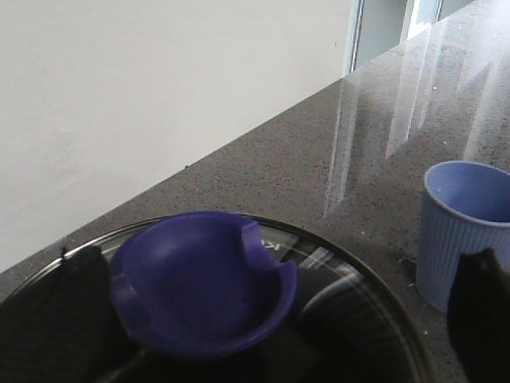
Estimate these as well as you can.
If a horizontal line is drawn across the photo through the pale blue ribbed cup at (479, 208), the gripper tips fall below it.
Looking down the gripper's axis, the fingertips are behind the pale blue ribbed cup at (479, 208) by 27 cm.
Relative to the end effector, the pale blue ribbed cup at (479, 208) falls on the right.
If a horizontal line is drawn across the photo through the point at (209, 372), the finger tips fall above it.
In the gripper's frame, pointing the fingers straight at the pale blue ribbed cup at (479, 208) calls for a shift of 16 cm to the right and 12 cm down.
